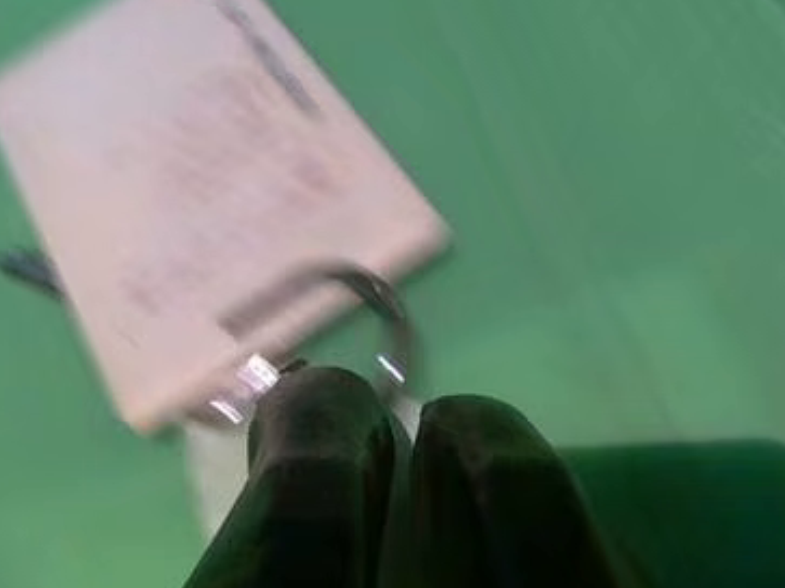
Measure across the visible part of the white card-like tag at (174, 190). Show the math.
Actual size ≈ 5.0 cm
Endpoints: (57, 269), (331, 86)
Size in pixels = √((331 − 57)² + (269 − 86)²) = 329 px
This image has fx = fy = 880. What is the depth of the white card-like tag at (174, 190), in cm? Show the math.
Distance from the camera = focal length × actual size ÷ size in pixels = 880 × 5.0 ÷ 329 = 13.4 cm
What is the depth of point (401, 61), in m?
0.148
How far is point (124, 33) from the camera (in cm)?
15.0
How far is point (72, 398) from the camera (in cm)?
14.0
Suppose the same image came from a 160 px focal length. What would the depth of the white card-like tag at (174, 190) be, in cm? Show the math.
Distance from the camera = focal length × actual size ÷ size in pixels = 160 × 5.0 ÷ 329 = 2.4 cm
